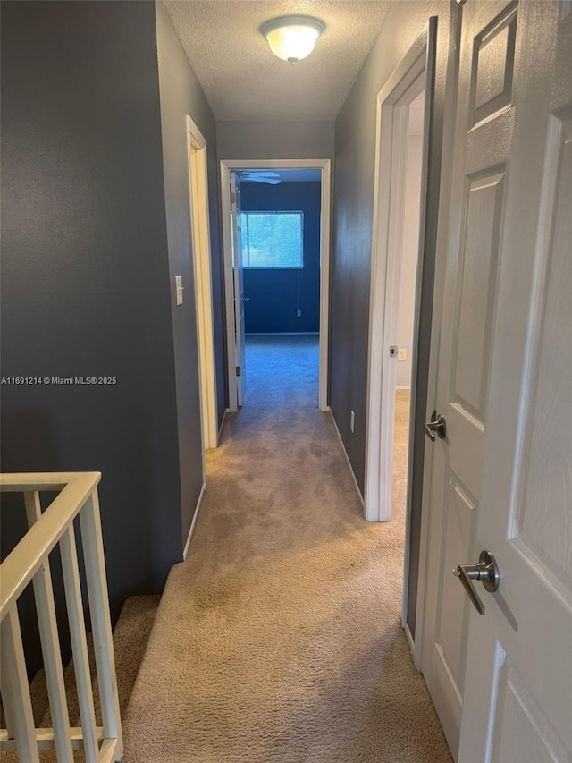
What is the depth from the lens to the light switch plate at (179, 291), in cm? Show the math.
Edges: (179, 275), (179, 306)
Physical size parallel to the image plane ≈ 14.2 cm
Size in the image = 306 - 275 = 31 px
Focal length ≈ 510 px
Distance from the camera = focal length * physical size / size in the image = 510 * 14.2 / 31 = 233.6 cm
